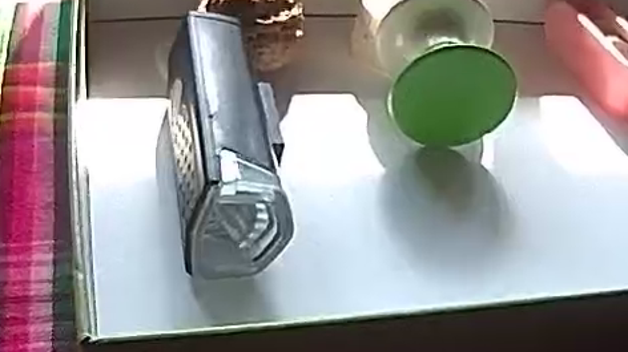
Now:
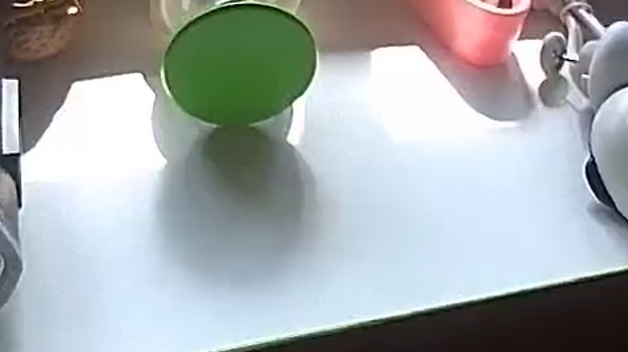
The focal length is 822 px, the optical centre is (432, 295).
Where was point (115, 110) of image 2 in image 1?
[334, 122]
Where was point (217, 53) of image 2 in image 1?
[437, 84]
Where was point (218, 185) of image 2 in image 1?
[430, 193]
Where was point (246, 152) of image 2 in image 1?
[450, 169]
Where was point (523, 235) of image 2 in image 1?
out of view
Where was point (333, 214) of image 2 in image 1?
[525, 224]
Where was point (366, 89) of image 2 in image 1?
[539, 128]
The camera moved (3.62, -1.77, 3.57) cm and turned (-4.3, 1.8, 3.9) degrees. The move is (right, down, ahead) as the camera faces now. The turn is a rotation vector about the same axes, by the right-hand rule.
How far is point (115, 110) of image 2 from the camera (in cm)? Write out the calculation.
In image 1: (334, 122)
Lens distortion: too large to triangulate
Depth ≈ 17.5 cm
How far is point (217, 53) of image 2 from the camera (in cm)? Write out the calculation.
In image 1: (437, 84)
Lens distortion: too large to triangulate
Depth ≈ 16.2 cm
